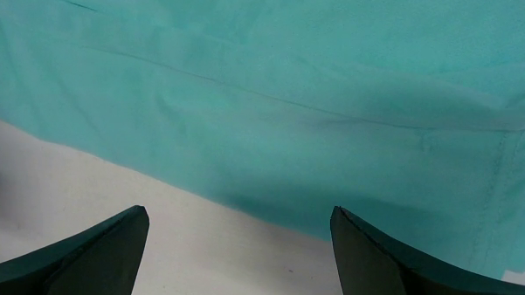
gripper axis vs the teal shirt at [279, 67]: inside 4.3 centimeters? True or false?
true

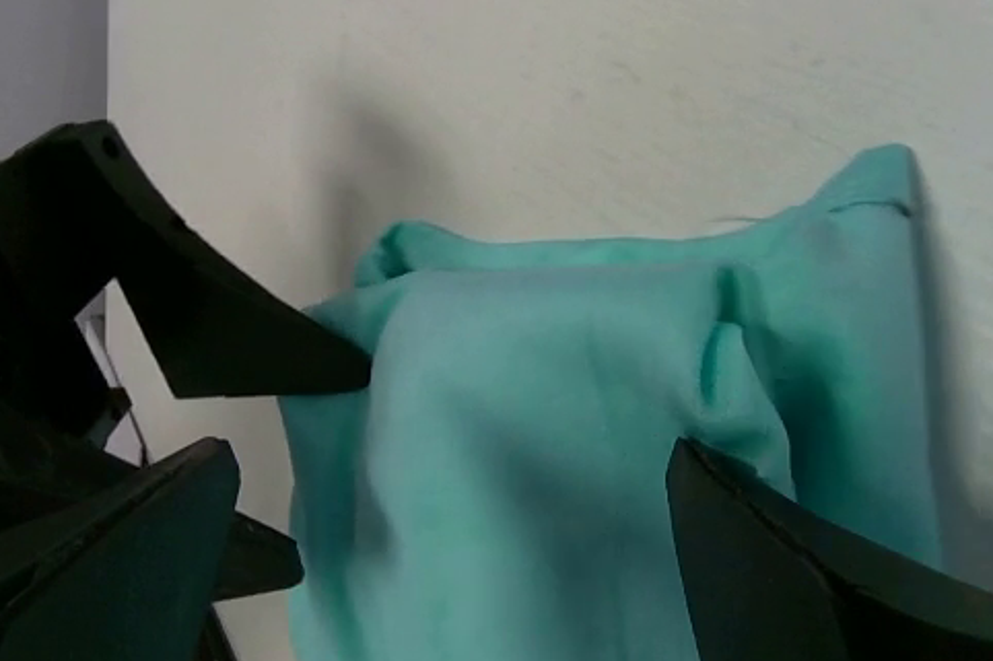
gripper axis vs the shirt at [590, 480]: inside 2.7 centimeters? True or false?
false

